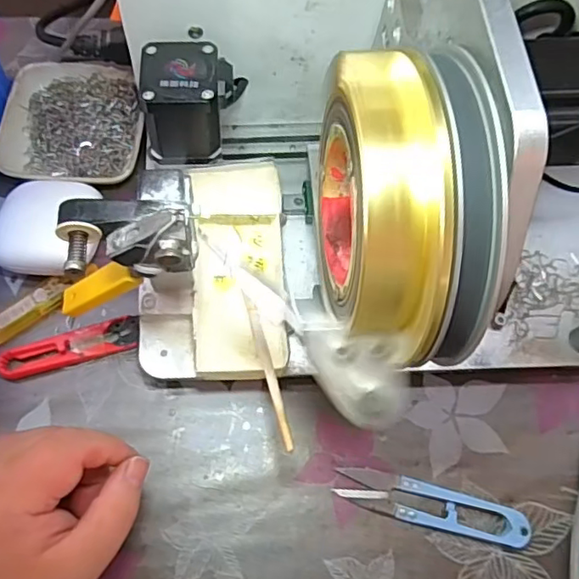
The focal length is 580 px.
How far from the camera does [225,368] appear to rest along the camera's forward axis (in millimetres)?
328

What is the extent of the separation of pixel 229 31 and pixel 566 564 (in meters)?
0.346

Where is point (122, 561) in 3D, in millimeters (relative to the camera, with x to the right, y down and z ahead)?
(-92, 149, 317)

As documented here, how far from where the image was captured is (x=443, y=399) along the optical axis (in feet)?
1.186

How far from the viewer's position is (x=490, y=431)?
35.7cm

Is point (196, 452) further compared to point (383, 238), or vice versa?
point (196, 452)

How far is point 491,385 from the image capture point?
1.206 ft

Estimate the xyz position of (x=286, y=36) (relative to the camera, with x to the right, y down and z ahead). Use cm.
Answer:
(-0.2, -14.5, 32.6)

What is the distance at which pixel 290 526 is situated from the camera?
0.329m

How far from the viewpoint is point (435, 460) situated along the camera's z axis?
349 millimetres

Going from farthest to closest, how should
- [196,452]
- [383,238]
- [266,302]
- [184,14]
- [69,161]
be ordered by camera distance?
[69,161]
[196,452]
[184,14]
[266,302]
[383,238]

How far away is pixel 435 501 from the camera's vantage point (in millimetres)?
340

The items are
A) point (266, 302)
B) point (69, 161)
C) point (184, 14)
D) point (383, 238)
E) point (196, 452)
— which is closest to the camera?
point (383, 238)

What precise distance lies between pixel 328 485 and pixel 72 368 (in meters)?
0.169

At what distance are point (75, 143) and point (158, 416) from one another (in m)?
0.197

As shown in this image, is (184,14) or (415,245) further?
(184,14)

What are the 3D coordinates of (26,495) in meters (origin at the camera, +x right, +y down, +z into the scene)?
(-0.113, 0.088, 0.242)

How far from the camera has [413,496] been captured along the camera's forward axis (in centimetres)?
33.9

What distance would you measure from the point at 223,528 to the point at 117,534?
7.5 centimetres

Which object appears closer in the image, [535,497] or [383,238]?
[383,238]

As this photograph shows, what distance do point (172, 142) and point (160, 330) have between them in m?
0.112

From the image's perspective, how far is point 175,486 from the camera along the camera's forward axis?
1.086 feet

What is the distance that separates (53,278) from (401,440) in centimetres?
23.7
